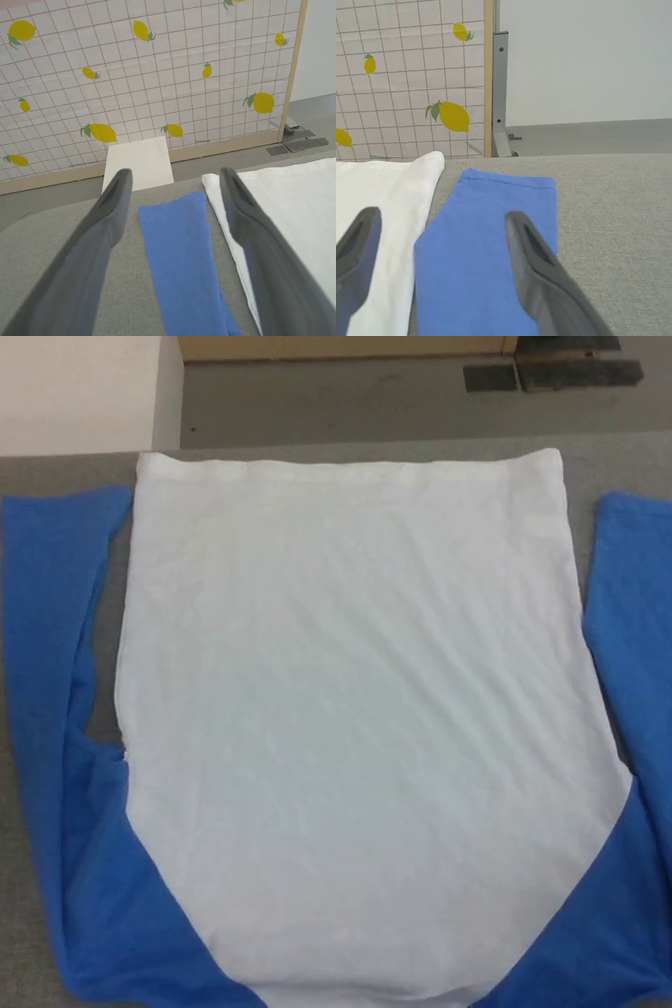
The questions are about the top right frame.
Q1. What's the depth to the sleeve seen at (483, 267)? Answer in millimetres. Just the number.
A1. 245

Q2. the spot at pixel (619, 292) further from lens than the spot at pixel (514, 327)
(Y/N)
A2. Y

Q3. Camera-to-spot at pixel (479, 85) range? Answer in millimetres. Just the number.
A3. 839

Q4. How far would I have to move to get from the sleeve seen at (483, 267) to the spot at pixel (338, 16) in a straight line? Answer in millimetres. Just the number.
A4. 729

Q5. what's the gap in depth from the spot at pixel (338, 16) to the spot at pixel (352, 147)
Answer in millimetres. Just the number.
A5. 188

